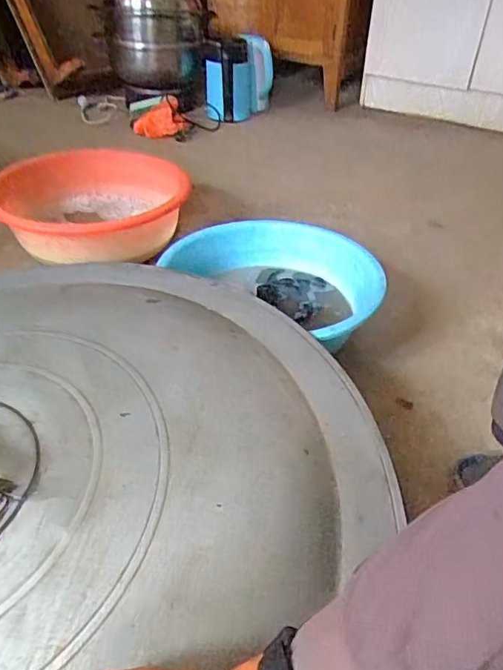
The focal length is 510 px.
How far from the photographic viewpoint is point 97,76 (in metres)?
1.77

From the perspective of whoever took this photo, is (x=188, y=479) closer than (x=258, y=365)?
Yes

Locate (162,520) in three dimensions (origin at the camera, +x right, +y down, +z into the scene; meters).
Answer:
(-0.074, 0.156, 0.423)

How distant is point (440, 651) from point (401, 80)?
6.462ft

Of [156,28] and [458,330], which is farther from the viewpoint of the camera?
[156,28]

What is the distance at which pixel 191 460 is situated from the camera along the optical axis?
47.0 centimetres

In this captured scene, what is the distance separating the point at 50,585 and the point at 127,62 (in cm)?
169.2

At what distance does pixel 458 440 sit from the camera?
2.252ft

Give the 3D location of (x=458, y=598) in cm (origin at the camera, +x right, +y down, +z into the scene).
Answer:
(9.5, 12.1, 22.3)

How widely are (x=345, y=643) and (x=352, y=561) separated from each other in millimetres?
195

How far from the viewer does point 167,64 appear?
1.67 m

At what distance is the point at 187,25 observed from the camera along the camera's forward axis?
1.56 m

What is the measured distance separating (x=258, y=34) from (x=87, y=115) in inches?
25.99

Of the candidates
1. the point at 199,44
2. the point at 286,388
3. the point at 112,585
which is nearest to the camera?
the point at 112,585

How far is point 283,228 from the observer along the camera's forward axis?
93.0 centimetres

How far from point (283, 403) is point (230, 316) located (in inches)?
7.18

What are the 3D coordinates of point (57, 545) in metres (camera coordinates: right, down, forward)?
(-0.154, 0.169, 0.407)

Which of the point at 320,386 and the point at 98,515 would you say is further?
the point at 320,386

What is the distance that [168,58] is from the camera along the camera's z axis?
164.3 cm

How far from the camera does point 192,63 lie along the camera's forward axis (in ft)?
5.48

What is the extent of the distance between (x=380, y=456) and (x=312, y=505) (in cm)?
10.6

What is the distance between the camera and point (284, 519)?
17.65 inches

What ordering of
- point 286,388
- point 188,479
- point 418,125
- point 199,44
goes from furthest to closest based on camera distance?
point 418,125, point 199,44, point 286,388, point 188,479
